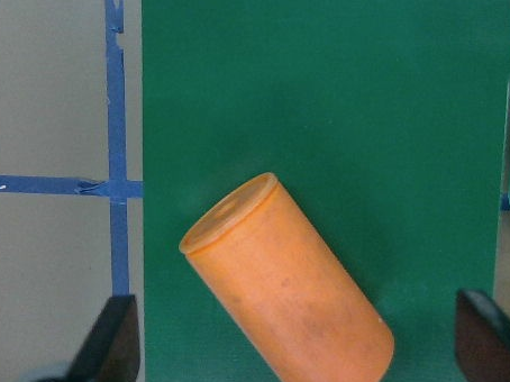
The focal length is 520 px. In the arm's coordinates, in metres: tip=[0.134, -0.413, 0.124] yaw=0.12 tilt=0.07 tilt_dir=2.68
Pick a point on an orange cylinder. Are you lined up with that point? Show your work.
Orange cylinder: pixel (256, 251)
Where the gripper would land: (293, 279)
Offset right in the picture ≈ -0.012 m
Offset up in the picture ≈ 0.010 m
Picture right, in the arm's axes = (cos(yaw), sin(yaw)) = (cos(0.12), sin(0.12)) = (0.993, 0.120)
Picture up, in the arm's axes = (-sin(yaw), cos(yaw)) = (-0.120, 0.993)
Move = offset right × picture right + offset up × picture up = -0.012 × (0.993, 0.120) + 0.010 × (-0.120, 0.993) = (-0.013, 0.008) m
Goal = tip + move = (0.134, -0.413) + (-0.013, 0.008) = (0.121, -0.405) m
Length of the move = √((-0.013)² + 0.008²) = 0.015 m
Lined up (within 0.02 m)? 0.015 < 0.02, so yes
